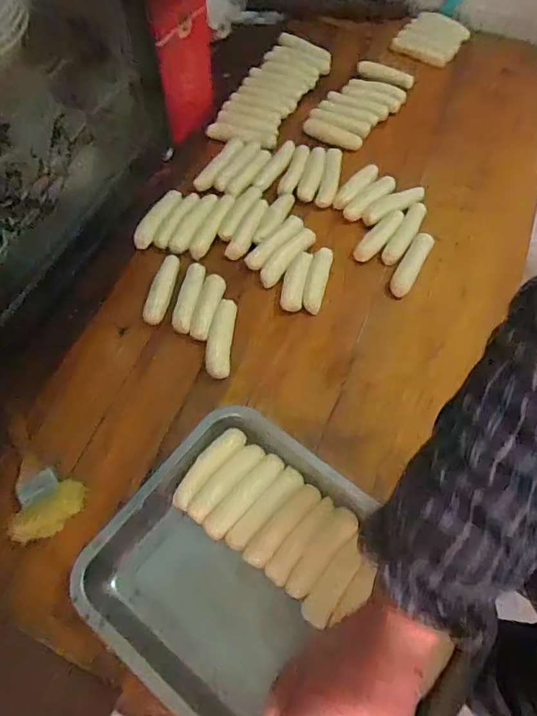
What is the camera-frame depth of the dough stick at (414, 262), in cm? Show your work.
Edge pixels: (426, 233), (394, 297)
Real size parallel to the image plane ≈ 10.0 cm
Size in the image = √((426 - 394)² + (297 - 233)²) = 72 px
Focal length ≈ 490 px
Distance = focal length · real size / size in the image = 490 · 10.0 / 72 = 68.1 cm
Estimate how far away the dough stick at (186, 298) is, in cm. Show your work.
Edge pixels: (198, 263), (178, 333)
Real size parallel to the image plane ≈ 9.8 cm
Size in the image = √((198 - 178)² + (333 - 263)²) = 73 px
Distance = focal length · real size / size in the image = 490 · 9.8 / 73 = 65.8 cm
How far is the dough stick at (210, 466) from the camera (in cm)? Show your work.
Edge pixels: (239, 430), (172, 505)
Real size parallel to the image plane ≈ 11.2 cm
Size in the image = √((239 - 172)² + (505 - 430)²) = 101 px
Distance = focal length · real size / size in the image = 490 · 11.2 / 101 = 54.3 cm
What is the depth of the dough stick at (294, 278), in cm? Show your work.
Edge pixels: (302, 252), (288, 312)
Real size parallel to the image plane ≈ 8.5 cm
Size in the image = √((302 - 288)² + (312 - 252)²) = 62 px
Distance = focal length · real size / size in the image = 490 · 8.5 / 62 = 67.2 cm
